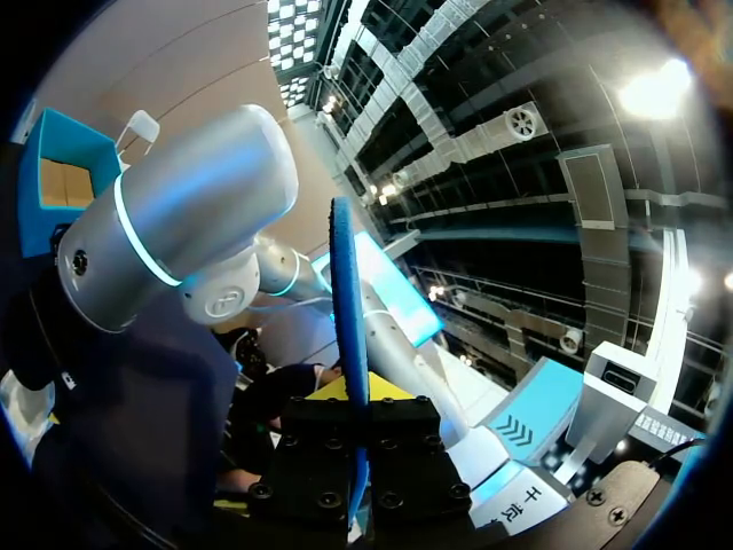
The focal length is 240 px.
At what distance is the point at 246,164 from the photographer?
0.378 ft

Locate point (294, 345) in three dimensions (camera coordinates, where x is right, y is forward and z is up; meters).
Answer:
(-0.590, 1.957, -0.551)

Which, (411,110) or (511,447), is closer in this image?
(511,447)

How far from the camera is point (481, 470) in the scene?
0.333 meters

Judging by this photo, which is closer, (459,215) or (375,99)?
(375,99)

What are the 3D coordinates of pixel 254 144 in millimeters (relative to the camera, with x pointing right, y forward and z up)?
(-63, 114, 79)

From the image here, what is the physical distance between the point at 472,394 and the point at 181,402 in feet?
9.143

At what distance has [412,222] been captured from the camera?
8.746 m

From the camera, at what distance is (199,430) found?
0.429m

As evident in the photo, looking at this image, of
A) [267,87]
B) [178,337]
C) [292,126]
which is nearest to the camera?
[178,337]

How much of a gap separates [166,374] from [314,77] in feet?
32.202

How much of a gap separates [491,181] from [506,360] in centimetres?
564.9

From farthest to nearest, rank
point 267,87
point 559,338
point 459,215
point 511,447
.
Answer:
point 459,215
point 559,338
point 267,87
point 511,447

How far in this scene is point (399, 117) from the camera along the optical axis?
5814 millimetres

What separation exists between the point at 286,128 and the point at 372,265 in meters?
1.728

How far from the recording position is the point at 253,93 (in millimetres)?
1627

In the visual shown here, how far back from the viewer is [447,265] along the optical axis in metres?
8.284

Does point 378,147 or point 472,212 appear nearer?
point 472,212

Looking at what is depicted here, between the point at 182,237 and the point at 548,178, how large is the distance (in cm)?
587.2

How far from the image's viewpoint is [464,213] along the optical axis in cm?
665.2

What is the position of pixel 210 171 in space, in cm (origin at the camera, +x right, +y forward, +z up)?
(-8.5, 10.4, 6.1)

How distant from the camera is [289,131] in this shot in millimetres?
2100

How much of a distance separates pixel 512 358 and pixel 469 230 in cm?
440.3
